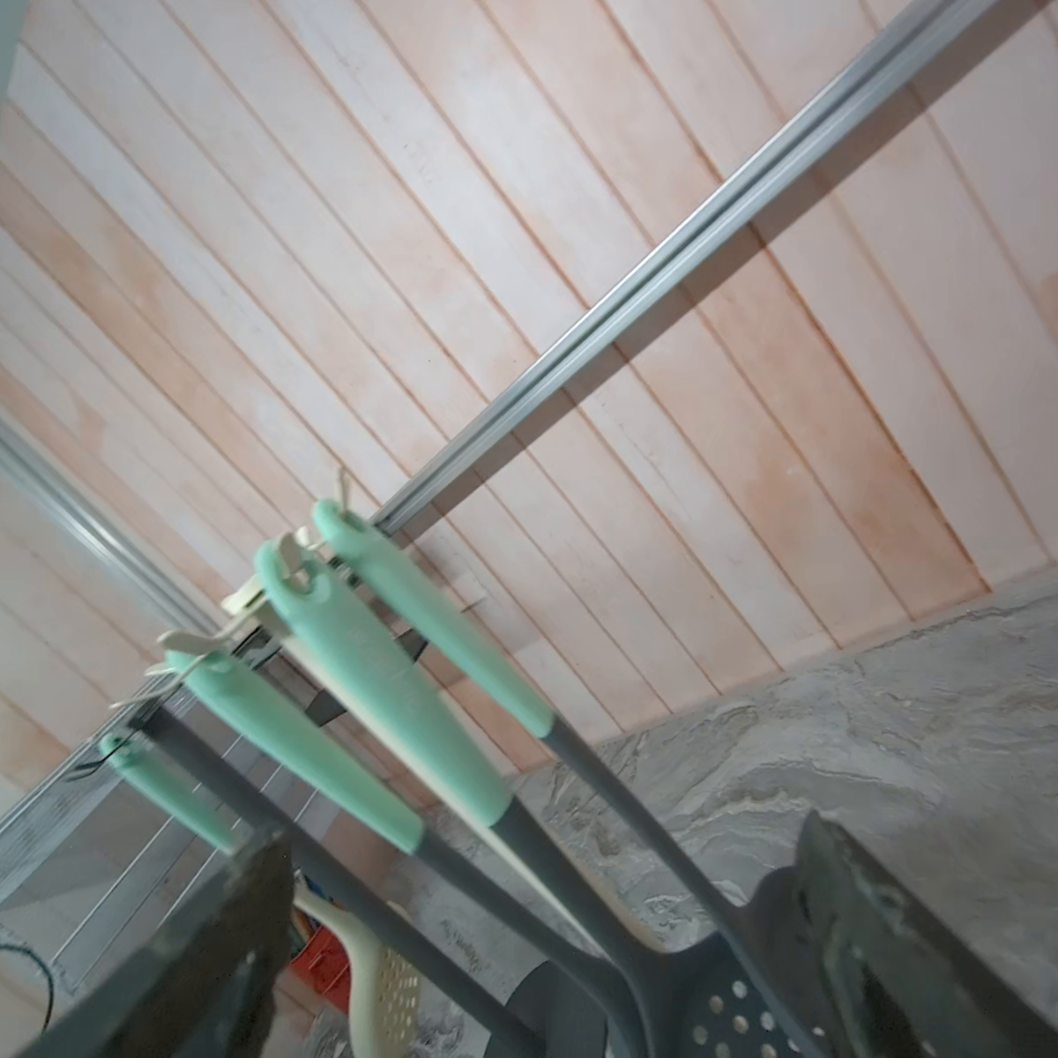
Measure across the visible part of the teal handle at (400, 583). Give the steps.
True span ~ 10.7 cm
Edges: (316, 503), (552, 727)
Span in pixels = sqrt((552 - 316)**2 + (727 - 503)**2) = 325 px
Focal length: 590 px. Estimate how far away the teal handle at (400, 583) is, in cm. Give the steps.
Depth = focal length * true span / span in pixels = 590 * 10.7 / 325 = 19.4 cm
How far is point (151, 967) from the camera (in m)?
0.063
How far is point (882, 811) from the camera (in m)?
0.439
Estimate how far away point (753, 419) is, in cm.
52.5
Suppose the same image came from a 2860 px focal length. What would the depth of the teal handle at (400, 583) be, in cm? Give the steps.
Depth = focal length * true span / span in pixels = 2860 * 10.7 / 325 = 94.2 cm
